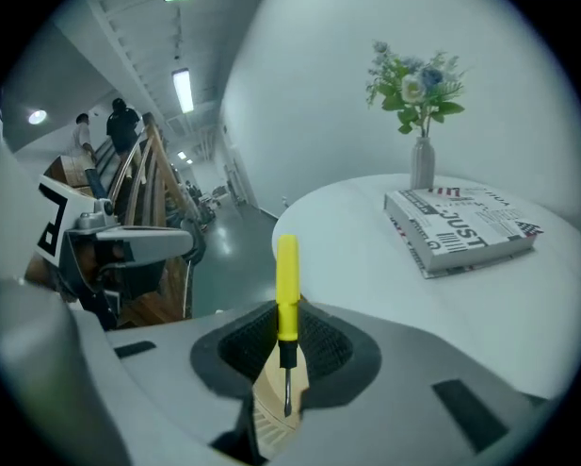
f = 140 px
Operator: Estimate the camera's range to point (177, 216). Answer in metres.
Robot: In this image, the depth of point (177, 216) is roughly 1.565 m.
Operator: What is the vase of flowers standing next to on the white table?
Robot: The vase is next to a thick book-like item with black and white lettering on it.
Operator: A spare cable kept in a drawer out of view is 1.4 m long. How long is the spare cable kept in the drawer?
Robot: 1.4 m
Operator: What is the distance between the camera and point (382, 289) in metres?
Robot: The depth at point (382, 289) is 0.132 m.
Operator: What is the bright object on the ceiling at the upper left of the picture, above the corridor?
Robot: A long ceiling light
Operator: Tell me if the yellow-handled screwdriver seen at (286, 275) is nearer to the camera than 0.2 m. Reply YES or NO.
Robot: YES
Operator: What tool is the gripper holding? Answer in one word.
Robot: Screwdriver
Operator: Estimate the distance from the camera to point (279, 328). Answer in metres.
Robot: The depth at point (279, 328) is 0.103 m.
